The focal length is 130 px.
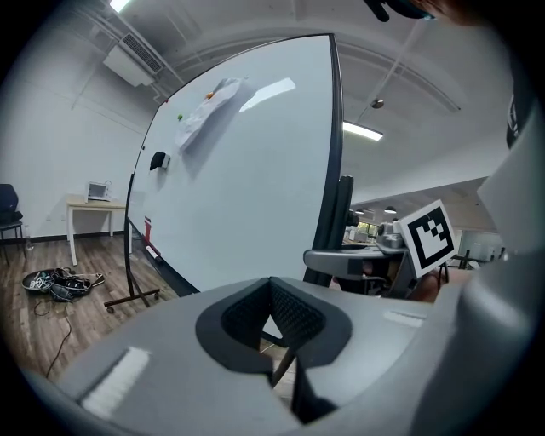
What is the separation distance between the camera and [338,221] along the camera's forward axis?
0.165 metres

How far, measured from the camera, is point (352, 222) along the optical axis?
164 mm

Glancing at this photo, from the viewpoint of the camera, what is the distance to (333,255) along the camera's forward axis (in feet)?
0.456

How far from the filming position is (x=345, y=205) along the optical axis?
0.162m

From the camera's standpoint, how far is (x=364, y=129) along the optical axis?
1637 mm

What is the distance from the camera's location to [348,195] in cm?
16.2

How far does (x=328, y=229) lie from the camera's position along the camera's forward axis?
171 millimetres

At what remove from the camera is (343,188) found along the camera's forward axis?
0.536 ft
